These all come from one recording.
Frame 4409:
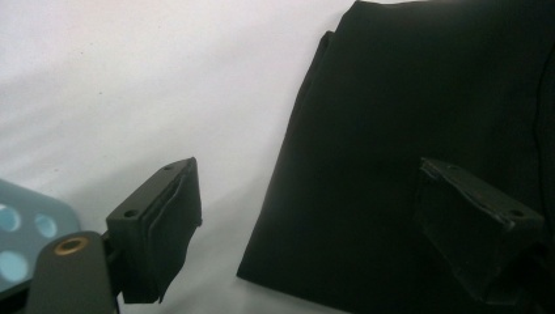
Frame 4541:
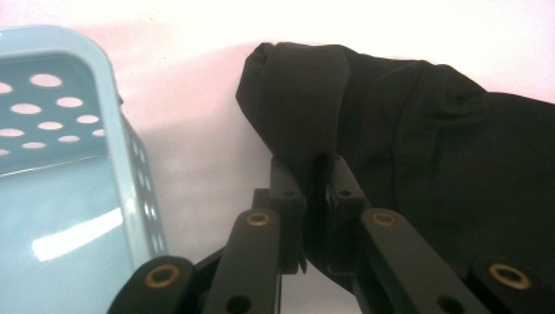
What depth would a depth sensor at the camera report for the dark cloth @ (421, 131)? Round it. 0.21 meters
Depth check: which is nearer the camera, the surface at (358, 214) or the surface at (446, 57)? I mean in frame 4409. The surface at (358, 214)
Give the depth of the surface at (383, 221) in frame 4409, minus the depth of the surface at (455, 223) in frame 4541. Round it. -0.07 meters
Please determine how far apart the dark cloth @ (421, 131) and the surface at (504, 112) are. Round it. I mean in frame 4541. 0.08 meters
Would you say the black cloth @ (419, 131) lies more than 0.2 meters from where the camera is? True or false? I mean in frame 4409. False
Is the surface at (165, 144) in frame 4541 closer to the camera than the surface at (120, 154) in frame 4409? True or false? False
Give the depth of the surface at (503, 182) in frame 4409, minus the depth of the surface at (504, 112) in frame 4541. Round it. -0.09 meters
